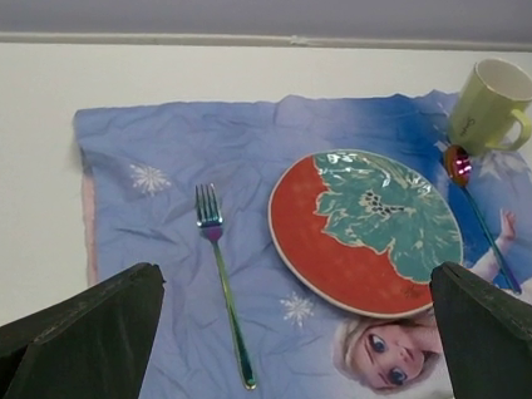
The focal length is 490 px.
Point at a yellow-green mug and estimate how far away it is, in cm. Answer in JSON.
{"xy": [497, 94], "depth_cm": 57.7}
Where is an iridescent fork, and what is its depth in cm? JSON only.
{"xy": [207, 208], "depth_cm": 50.1}
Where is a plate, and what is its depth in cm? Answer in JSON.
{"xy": [364, 230], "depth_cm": 53.4}
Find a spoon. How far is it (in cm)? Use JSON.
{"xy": [458, 163], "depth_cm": 62.2}
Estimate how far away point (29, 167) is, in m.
0.495
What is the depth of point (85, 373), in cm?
10.1
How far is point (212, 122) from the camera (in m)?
0.583
